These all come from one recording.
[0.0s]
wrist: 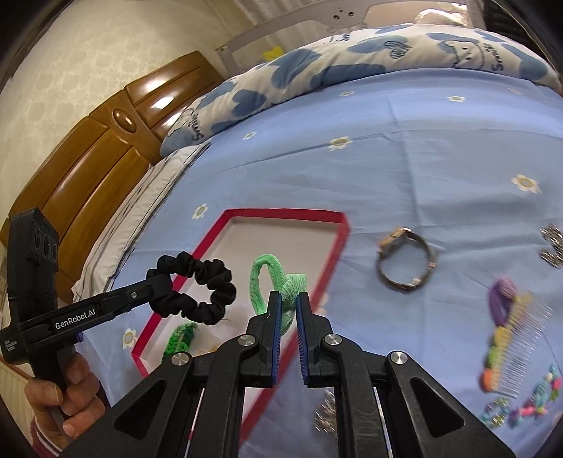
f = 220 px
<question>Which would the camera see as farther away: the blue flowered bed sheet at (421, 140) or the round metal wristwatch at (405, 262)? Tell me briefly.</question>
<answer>The blue flowered bed sheet is farther.</answer>
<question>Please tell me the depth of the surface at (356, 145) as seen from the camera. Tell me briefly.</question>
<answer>34.0 cm, roughly.</answer>
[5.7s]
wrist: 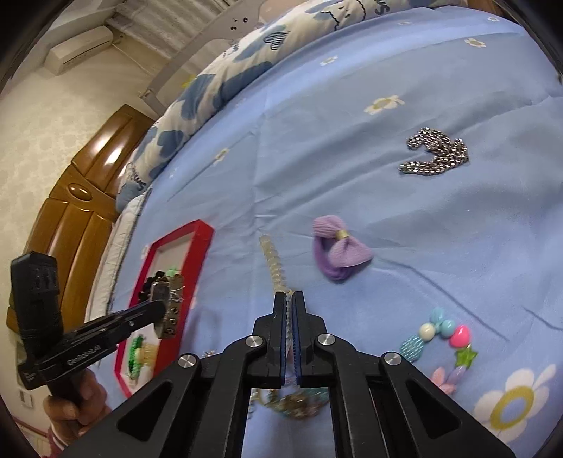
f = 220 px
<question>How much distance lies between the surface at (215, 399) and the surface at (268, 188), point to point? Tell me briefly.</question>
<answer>It's about 23.1 cm.</answer>
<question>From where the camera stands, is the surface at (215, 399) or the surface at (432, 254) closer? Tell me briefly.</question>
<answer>It's the surface at (215, 399).</answer>
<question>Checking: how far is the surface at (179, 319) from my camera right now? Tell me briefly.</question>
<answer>I'd estimate 22.7 cm.</answer>
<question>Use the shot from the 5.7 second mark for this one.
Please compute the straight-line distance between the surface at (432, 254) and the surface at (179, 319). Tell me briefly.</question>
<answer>26.1 cm</answer>
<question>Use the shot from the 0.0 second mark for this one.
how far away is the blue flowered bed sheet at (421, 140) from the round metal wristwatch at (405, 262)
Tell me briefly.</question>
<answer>~22.8 cm</answer>
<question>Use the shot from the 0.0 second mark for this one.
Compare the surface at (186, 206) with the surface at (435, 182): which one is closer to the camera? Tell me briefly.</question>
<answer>The surface at (435, 182) is closest.</answer>
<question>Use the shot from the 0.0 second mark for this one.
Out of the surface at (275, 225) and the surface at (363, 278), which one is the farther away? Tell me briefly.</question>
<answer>The farther one is the surface at (275, 225).</answer>
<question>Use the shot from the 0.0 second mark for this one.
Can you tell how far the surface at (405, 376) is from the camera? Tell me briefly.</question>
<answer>It's 5.6 cm away.</answer>
